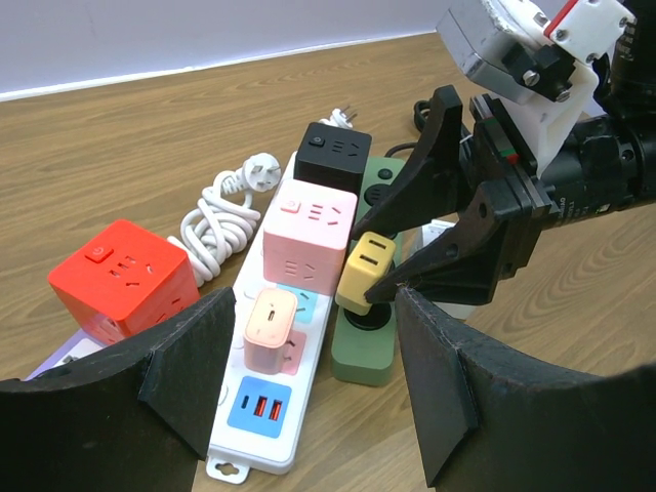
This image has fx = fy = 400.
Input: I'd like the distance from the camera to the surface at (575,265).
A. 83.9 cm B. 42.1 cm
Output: B
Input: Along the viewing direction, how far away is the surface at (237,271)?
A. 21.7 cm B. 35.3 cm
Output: B
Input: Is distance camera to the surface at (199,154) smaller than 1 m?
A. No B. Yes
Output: B
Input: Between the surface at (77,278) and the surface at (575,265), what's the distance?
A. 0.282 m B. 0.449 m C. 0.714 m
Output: B
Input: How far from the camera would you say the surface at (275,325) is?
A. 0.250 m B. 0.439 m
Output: A
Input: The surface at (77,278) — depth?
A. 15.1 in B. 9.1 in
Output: B
